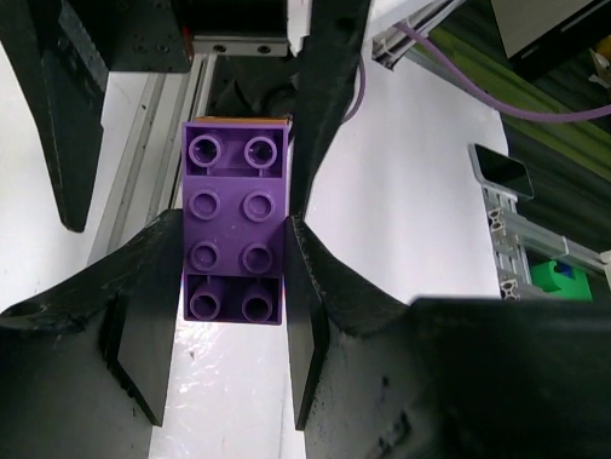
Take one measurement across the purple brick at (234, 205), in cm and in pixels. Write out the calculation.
Physical size ≈ 6.3 cm
Edges: (233, 321), (236, 122)
Size in the image = √((236 - 233)² + (321 - 122)²) = 199 px
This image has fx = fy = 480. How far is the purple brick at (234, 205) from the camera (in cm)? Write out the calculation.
Distance = focal length × physical size / size in the image = 480 × 6.3 / 199 = 15.2 cm
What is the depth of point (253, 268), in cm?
14.5
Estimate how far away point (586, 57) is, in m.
4.063
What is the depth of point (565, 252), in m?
0.797
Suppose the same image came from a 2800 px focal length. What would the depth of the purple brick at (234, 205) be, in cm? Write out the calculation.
Distance = focal length × physical size / size in the image = 2800 × 6.3 / 199 = 88.6 cm
